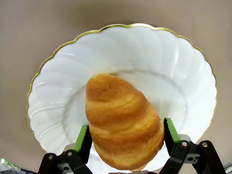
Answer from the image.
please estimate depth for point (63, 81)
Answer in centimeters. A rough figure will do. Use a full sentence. Point (63, 81) is at a depth of 10 centimeters.
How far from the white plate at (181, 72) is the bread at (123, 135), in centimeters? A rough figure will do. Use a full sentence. The vector from the bread at (123, 135) to the white plate at (181, 72) has a length of 7 centimeters.
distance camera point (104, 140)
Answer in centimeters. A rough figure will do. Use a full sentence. Seen from the camera, point (104, 140) lies at a depth of 10 centimeters.
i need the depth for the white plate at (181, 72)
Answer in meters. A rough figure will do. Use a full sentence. The white plate at (181, 72) appears at a camera distance of 0.11 meters.
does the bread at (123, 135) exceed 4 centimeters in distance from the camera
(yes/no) yes
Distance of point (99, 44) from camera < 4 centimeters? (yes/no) no
